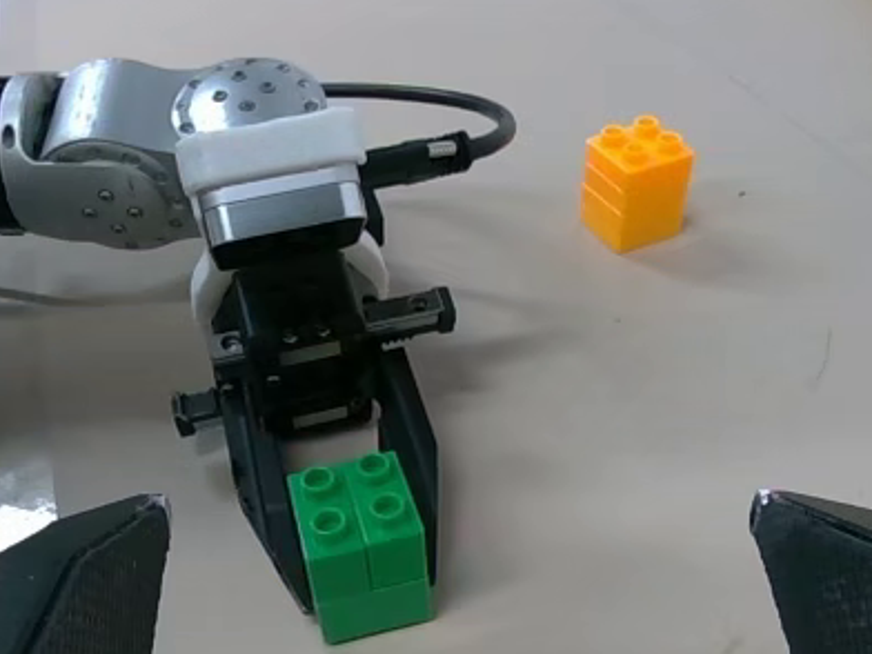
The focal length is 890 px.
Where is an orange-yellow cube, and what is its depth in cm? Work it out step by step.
Location: (639, 165)
Endpoints: (629, 251), (644, 116)
Apparent size = sqrt((644 - 629)**2 + (251 - 116)**2) = 136 px
Real size ~ 5.3 cm
Depth = focal length * real size / apparent size = 890 * 5.3 / 136 = 34.7 cm
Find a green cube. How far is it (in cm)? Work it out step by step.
Location: (405, 603)
Endpoints: (321, 623), (430, 599)
Apparent size = sqrt((430 - 321)**2 + (623 - 599)**2) = 112 px
Real size ~ 3.0 cm
Depth = focal length * real size / apparent size = 890 * 3.0 / 112 = 23.8 cm
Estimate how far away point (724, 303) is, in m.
0.331
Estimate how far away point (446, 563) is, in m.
0.263
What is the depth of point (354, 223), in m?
0.232
